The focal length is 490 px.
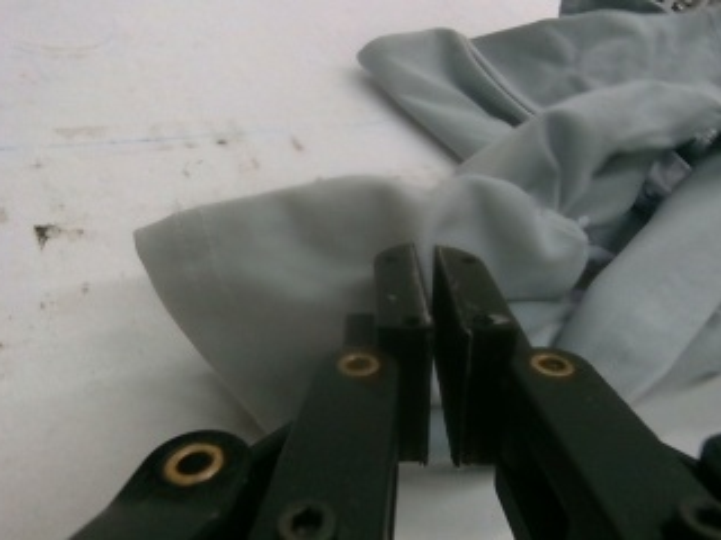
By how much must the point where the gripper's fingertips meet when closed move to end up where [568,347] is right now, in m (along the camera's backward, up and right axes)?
(-0.036, -0.016, 0.051)

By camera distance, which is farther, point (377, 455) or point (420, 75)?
point (420, 75)

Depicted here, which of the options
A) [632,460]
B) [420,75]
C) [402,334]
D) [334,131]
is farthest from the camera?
[420,75]

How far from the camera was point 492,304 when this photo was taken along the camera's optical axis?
0.268ft

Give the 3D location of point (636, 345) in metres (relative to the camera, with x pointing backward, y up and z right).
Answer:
(-0.148, -0.023, 0.085)

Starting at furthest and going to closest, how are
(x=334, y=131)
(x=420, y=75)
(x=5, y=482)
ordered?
(x=420, y=75) → (x=334, y=131) → (x=5, y=482)

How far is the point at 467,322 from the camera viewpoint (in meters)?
0.077

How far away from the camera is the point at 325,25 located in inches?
11.62

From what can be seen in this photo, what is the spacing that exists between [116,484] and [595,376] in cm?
10.8

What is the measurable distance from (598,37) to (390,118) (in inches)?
4.80

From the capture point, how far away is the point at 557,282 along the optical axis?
0.158 metres

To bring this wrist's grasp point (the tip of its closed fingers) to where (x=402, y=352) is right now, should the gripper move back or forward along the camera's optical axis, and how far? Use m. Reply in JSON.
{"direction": "back", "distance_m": 0.035}

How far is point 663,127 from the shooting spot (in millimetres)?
192

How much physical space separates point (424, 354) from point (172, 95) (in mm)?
183

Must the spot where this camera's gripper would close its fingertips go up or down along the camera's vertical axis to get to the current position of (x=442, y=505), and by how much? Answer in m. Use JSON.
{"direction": "down", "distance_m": 0.058}

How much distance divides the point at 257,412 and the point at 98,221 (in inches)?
3.60

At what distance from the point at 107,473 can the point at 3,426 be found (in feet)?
0.087

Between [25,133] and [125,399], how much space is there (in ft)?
0.358

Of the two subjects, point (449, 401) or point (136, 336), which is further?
point (136, 336)

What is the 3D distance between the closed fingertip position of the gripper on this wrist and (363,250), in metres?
0.017

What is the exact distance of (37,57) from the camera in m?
0.201

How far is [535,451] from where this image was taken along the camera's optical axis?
0.063 metres

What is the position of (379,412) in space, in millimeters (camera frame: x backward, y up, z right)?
(-64, -19, 3)

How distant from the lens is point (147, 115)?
0.198 m

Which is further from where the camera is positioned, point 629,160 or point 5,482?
point 629,160

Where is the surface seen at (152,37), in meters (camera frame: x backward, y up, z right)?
(-0.233, 0.110, -0.098)

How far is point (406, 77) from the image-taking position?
0.253 m
